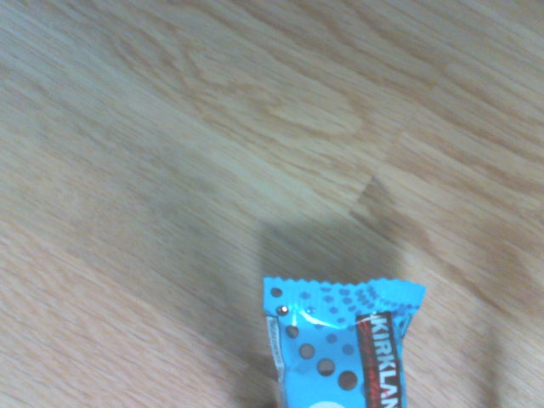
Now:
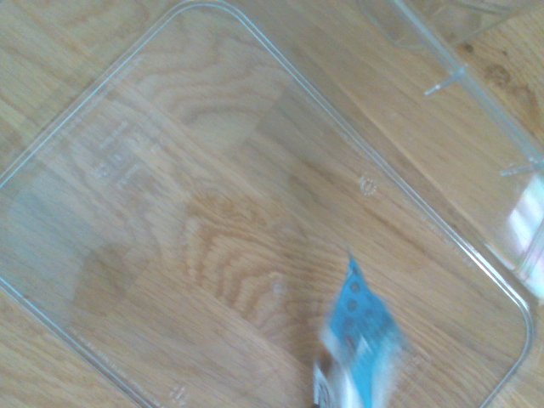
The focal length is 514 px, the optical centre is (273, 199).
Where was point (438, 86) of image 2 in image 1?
out of view
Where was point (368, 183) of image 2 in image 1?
out of view
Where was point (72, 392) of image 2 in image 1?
out of view
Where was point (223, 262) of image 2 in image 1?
out of view
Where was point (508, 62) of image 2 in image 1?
out of view
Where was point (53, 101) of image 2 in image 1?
out of view
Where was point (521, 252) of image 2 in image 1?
out of view
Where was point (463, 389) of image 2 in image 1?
out of view
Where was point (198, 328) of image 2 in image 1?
out of view
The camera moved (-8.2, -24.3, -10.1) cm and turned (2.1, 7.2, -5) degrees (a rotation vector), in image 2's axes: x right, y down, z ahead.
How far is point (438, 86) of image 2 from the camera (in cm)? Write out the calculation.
Match in image 1: out of view, so can't triangulate
Depth ≈ 24.8 cm
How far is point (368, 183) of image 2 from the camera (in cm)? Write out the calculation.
Match in image 1: out of view, so can't triangulate
Depth ≈ 24.4 cm
